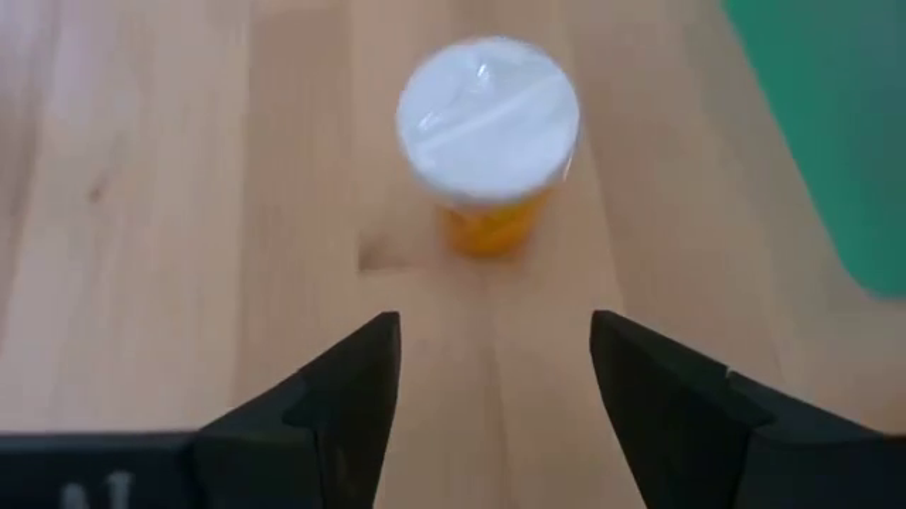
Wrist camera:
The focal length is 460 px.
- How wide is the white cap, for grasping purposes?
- 4.4 centimetres.
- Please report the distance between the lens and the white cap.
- 11.1 centimetres.
